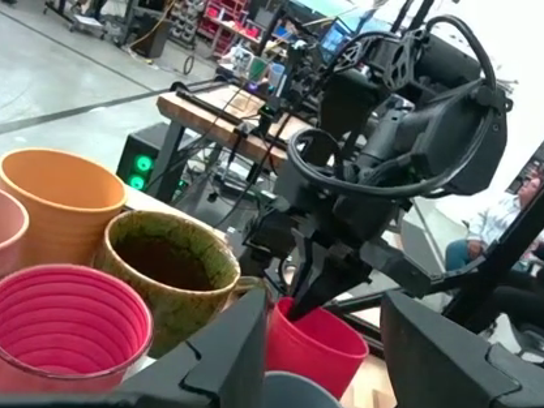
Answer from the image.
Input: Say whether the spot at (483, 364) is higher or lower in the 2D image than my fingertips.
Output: lower
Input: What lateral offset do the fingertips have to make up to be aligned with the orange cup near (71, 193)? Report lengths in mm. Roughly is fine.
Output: 187 mm left
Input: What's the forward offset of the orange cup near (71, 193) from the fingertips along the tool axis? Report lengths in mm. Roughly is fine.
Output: 228 mm
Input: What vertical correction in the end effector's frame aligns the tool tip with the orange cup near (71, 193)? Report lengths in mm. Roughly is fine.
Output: 25 mm down
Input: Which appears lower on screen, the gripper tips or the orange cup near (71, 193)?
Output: the gripper tips
